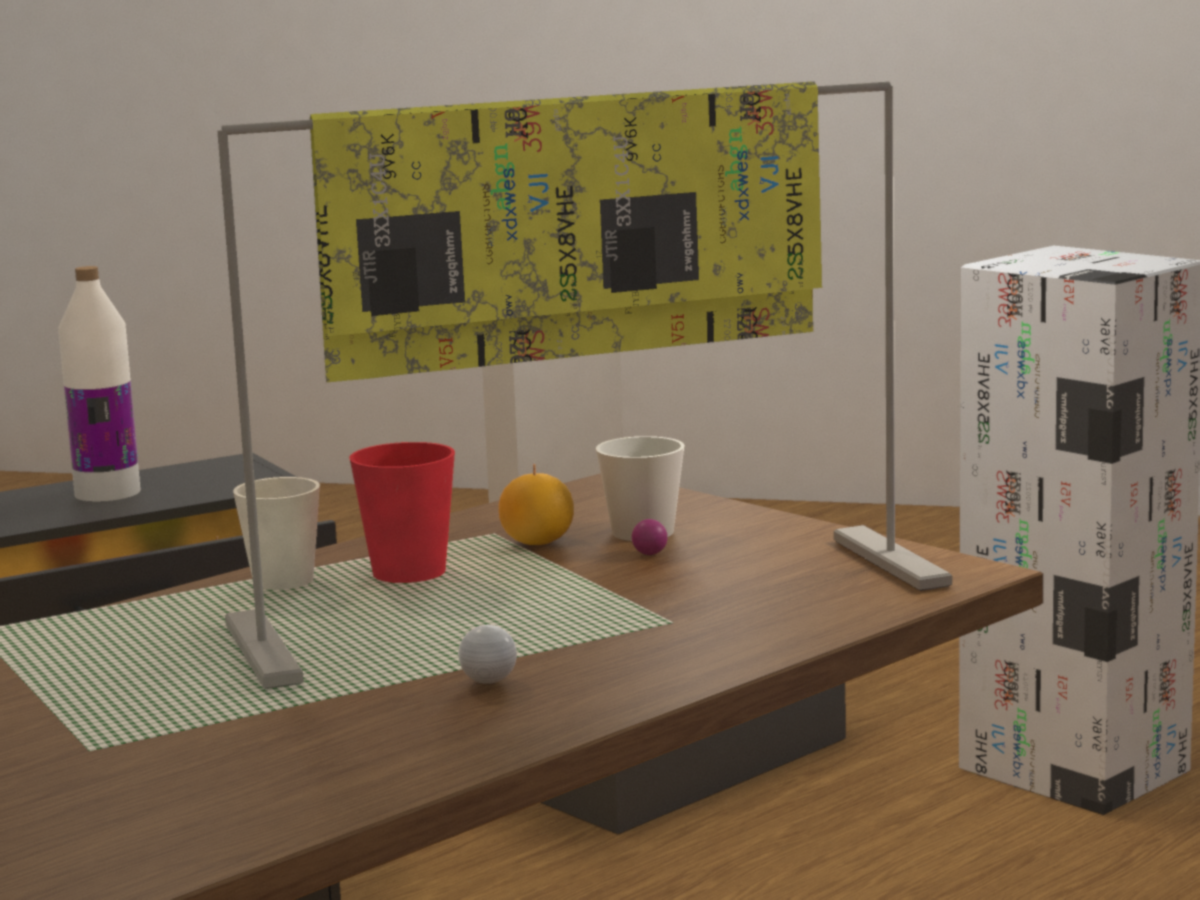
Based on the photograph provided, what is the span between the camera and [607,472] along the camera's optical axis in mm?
1899

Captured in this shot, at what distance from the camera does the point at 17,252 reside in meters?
5.582

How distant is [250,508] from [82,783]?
281 mm

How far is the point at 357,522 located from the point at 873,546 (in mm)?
3399

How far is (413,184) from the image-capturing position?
1.598 m

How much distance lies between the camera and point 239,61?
5.286 m

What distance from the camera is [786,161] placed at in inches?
66.72

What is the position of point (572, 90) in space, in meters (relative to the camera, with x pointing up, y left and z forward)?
(0.853, 0.065, 5.076)

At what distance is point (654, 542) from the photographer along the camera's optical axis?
6.063 feet

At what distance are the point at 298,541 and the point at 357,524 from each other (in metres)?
3.325

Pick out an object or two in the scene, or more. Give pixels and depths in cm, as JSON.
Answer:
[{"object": "ball", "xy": [487, 654], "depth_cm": 154.1}]

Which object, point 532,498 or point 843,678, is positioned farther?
point 532,498

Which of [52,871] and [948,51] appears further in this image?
[948,51]

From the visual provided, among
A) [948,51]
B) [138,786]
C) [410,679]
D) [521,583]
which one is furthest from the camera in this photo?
[948,51]

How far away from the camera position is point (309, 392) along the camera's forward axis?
545.3 centimetres

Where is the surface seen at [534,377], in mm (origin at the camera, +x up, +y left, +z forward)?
(144, 130, 4242)

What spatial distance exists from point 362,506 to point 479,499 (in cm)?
348.3

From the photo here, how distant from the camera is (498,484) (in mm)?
4306
